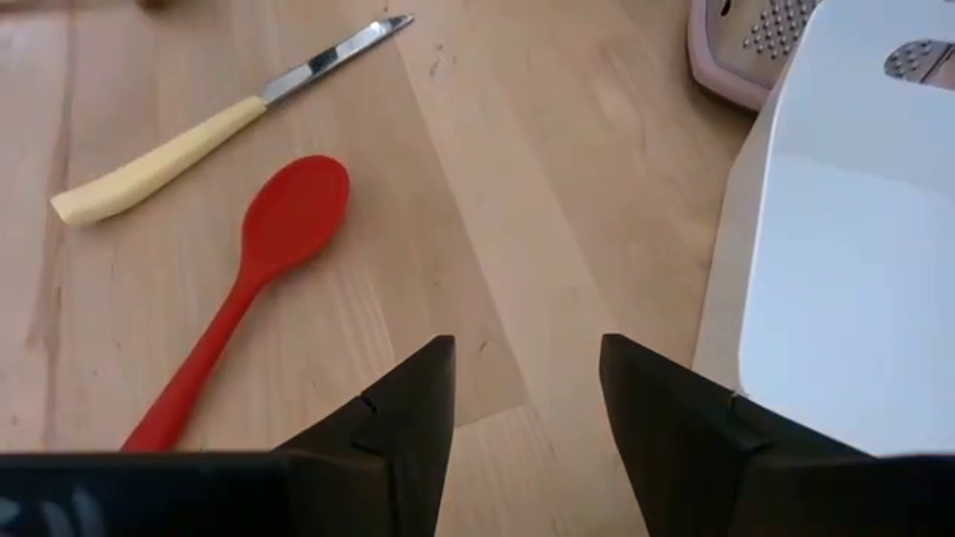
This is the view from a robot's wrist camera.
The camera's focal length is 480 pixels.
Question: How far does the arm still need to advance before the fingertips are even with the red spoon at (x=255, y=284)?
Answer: 9.6 centimeters.

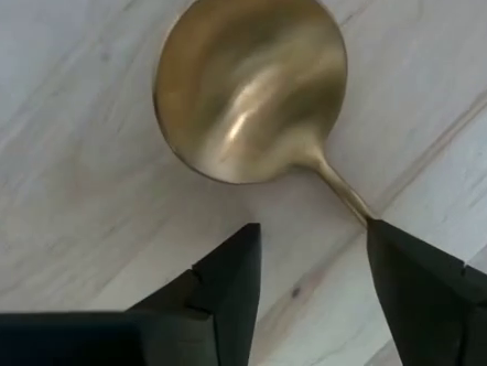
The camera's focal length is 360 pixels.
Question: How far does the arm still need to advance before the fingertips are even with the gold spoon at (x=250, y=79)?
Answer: 0.7 centimeters.

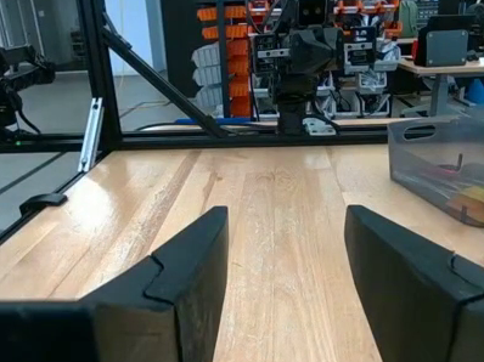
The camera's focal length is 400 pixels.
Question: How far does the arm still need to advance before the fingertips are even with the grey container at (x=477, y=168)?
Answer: 30.8 centimeters.

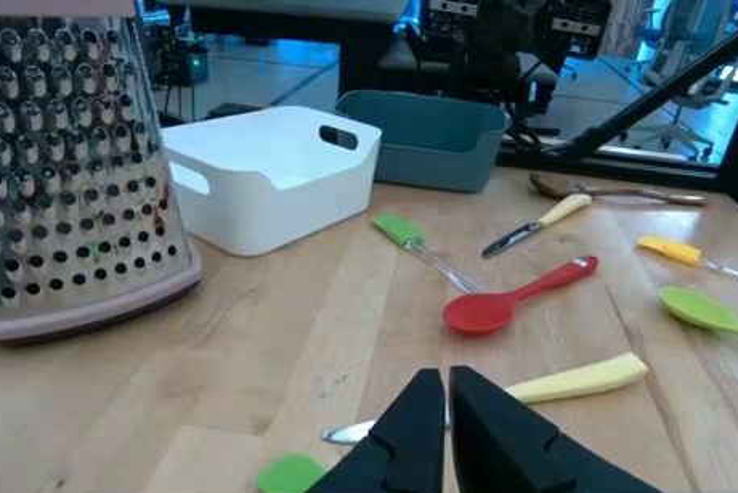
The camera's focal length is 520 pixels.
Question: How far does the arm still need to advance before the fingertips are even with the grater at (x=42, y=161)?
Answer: 19.8 centimeters.

